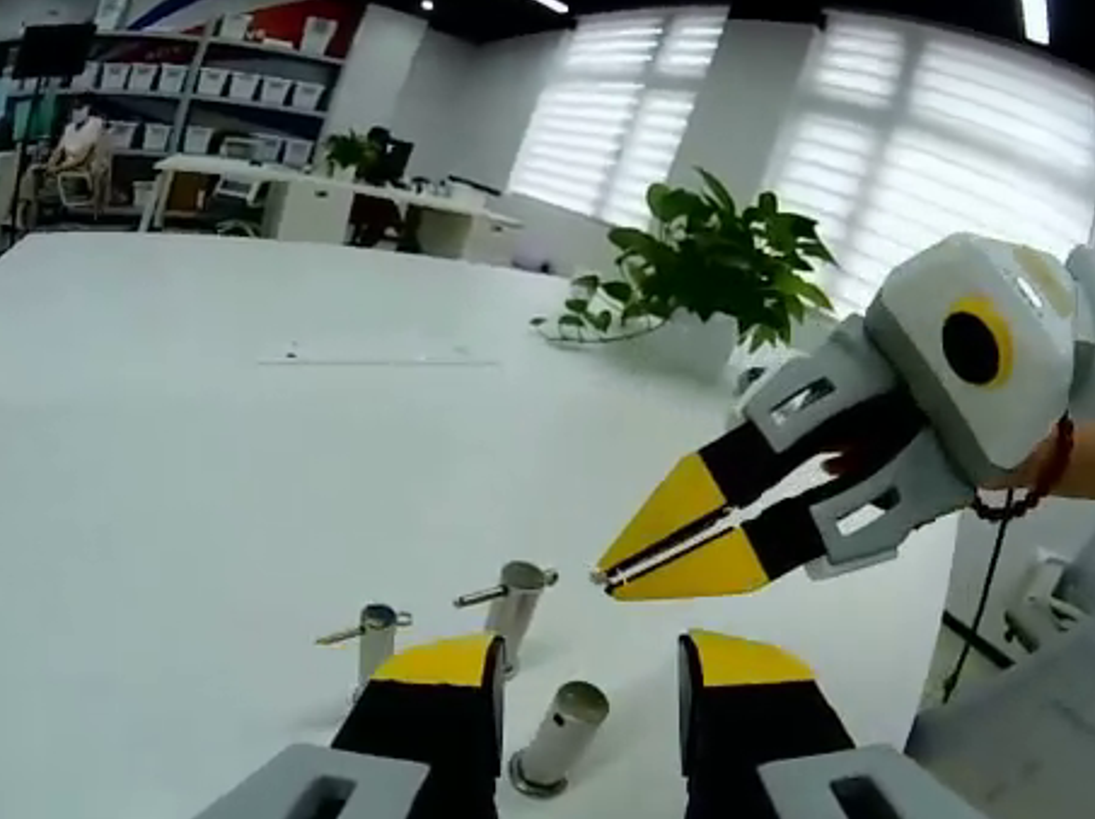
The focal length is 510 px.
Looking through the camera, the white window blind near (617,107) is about 332 centimetres away.
